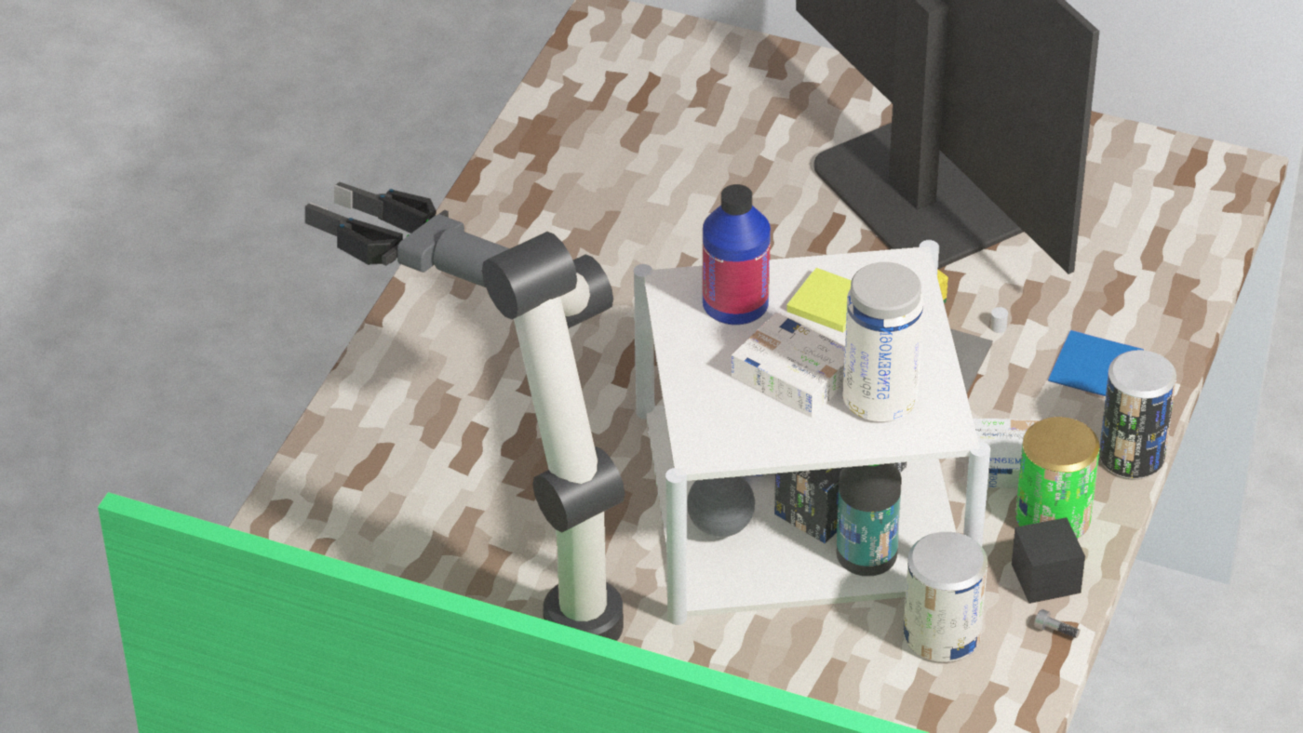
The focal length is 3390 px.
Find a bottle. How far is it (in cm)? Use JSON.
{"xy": [736, 259], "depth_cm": 319.4}
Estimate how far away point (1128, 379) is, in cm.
330.4
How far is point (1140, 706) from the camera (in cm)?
406.8
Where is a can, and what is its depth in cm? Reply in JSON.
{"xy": [1057, 473], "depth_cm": 324.0}
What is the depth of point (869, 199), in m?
3.664
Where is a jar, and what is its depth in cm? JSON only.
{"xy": [882, 341], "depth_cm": 308.0}
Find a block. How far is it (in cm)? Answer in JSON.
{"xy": [1048, 560], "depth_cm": 322.7}
